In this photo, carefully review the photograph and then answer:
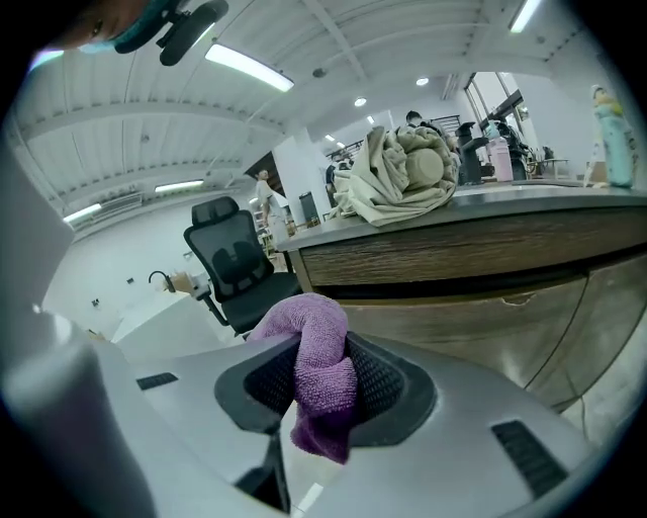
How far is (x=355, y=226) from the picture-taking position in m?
0.138

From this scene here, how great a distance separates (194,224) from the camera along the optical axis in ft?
2.775

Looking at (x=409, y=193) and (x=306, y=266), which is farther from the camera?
(x=306, y=266)

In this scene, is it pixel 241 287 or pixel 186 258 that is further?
pixel 186 258

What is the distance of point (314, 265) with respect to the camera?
0.183 meters

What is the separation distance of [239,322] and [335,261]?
27.36 inches

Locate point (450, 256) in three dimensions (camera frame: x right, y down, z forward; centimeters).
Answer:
(11.0, -0.1, 11.1)

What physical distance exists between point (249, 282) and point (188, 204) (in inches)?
172.45

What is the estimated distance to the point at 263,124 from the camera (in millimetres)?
2226

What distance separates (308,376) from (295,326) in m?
0.033

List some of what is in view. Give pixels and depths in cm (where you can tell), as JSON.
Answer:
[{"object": "purple cloth", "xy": [315, 372], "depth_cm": 7.7}, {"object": "wood-grain cabinet doors", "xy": [475, 294]}]

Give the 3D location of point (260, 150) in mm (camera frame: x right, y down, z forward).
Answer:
(-1535, -2588, 3068)

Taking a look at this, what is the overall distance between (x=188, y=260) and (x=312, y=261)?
492.9 cm

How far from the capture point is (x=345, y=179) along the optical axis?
0.221 meters

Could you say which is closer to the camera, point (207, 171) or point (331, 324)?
point (331, 324)

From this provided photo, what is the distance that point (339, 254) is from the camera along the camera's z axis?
16.2 centimetres

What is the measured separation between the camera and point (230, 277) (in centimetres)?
95.9

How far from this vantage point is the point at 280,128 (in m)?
2.558
